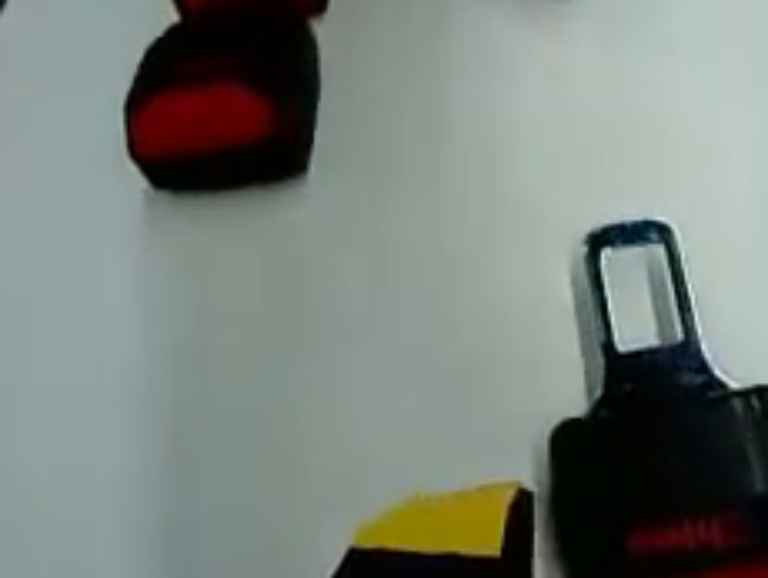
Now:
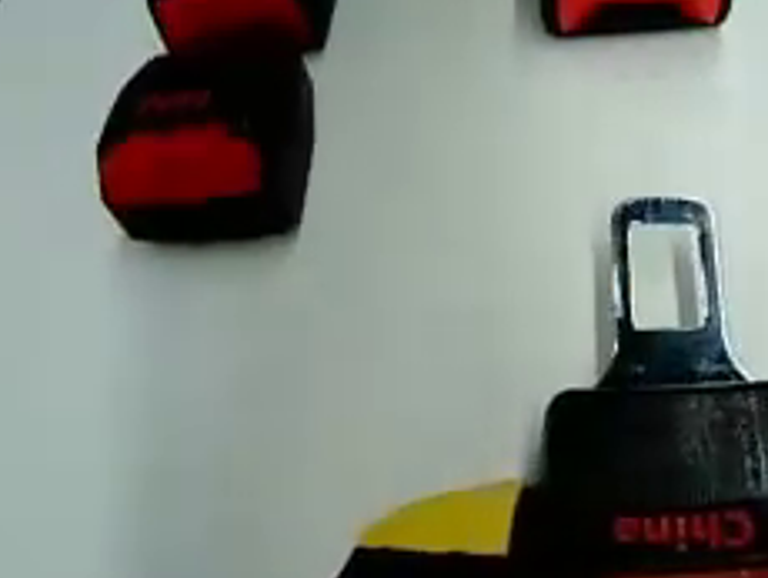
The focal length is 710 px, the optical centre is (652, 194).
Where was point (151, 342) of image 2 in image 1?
[176, 282]
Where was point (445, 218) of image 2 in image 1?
[440, 158]
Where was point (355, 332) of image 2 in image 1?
[361, 261]
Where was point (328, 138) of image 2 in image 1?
[333, 93]
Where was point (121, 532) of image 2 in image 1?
[150, 457]
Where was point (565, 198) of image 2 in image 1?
[547, 137]
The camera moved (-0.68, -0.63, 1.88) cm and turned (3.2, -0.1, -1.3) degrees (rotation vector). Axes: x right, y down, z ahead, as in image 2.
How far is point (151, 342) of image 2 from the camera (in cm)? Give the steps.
Same point in image 1: (176, 282)
Lens distortion: too large to triangulate
Estimated depth ≈ 13.7 cm
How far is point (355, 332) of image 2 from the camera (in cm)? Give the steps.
Same point in image 1: (361, 261)
Lens distortion: too large to triangulate
Estimated depth ≈ 14.6 cm
